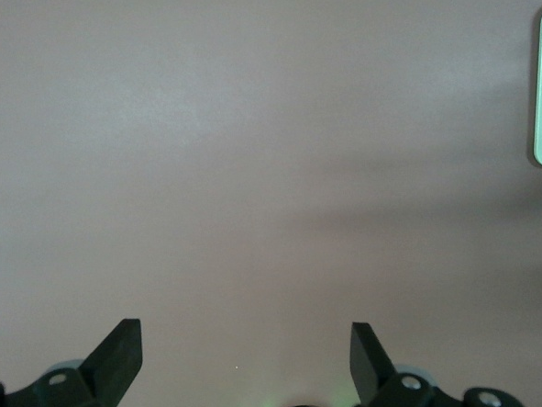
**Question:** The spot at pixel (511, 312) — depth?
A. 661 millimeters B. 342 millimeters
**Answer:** A

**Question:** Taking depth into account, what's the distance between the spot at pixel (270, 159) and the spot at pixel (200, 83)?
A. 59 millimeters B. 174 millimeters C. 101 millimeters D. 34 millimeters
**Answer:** B

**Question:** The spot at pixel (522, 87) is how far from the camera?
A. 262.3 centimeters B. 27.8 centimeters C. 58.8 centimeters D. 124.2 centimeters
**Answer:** C

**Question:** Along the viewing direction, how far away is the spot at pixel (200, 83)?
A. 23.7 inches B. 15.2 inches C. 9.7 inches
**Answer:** A

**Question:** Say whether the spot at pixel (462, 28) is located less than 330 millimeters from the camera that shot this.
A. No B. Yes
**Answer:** A

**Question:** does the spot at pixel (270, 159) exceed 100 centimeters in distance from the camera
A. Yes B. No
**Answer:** B

